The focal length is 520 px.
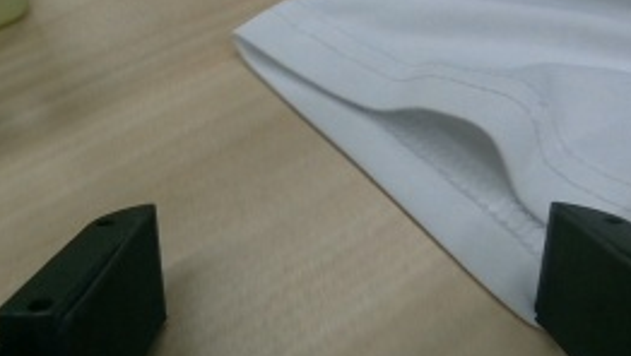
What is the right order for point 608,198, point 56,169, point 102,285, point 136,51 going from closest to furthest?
point 102,285, point 608,198, point 56,169, point 136,51

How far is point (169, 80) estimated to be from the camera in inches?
5.50

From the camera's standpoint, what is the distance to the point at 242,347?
0.104 meters

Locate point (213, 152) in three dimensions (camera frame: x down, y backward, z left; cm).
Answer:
(-0.6, -12.8, 2.5)

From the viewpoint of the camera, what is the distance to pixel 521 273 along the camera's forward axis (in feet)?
0.361

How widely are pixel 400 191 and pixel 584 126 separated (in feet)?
0.139

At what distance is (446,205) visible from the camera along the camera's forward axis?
121 millimetres

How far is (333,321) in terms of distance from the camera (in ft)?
0.351

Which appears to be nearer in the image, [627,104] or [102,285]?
[102,285]

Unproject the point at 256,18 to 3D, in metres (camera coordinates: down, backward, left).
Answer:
(-0.045, -0.150, 0.017)

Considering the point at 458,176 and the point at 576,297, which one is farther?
the point at 458,176

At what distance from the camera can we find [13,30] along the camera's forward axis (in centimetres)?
14.7

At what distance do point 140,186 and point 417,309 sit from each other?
6.9 centimetres

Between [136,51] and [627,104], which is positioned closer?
[627,104]

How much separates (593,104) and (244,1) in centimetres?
9.9

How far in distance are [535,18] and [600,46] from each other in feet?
0.059

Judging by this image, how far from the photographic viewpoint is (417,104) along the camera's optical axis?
11.7cm

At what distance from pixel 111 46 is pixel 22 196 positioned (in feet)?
0.161

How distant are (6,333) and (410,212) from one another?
8.5 centimetres

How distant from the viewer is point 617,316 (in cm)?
7.4

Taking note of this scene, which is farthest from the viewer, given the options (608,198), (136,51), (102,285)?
(136,51)

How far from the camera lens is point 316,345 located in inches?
4.11

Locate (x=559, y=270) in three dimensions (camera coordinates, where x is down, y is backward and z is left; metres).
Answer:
(0.015, -0.087, -0.041)
